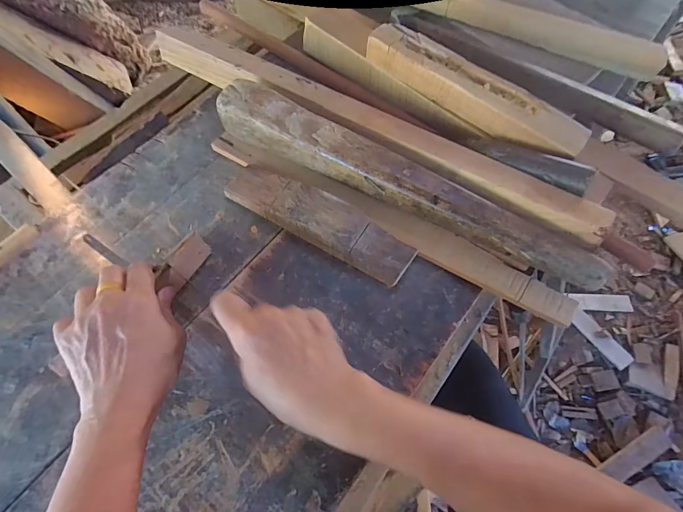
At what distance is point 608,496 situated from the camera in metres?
0.231

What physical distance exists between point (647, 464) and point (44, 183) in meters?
1.263

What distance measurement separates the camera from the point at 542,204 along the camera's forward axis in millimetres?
340

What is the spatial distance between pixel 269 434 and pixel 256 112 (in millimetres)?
312

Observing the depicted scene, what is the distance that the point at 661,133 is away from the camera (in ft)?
1.326

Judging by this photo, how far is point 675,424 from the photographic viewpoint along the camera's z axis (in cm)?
89.8

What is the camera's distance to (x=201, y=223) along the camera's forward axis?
0.402 m

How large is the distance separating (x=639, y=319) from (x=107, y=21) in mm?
2059

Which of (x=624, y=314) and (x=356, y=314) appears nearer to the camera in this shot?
(x=356, y=314)

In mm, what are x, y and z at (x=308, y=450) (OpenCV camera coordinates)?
(-27, 160, 305)

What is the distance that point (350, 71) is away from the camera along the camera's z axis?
0.475 meters

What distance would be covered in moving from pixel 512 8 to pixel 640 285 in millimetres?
974

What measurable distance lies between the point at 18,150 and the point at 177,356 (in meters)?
0.395

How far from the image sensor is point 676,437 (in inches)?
34.79

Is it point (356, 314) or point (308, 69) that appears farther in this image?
point (308, 69)

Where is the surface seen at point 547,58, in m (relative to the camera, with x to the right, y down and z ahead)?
(0.271, -0.260, 0.489)

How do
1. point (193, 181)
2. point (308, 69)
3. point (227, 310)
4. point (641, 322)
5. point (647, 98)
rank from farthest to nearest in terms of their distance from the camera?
point (647, 98) > point (641, 322) > point (308, 69) > point (193, 181) > point (227, 310)

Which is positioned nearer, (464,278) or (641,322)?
(464,278)

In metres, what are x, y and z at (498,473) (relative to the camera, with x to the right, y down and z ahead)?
(0.100, 0.138, 0.236)

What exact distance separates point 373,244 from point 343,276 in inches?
1.78

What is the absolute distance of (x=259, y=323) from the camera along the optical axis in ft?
0.885

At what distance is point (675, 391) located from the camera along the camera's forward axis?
0.927m

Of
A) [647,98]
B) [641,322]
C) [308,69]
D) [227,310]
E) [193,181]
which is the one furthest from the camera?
[647,98]
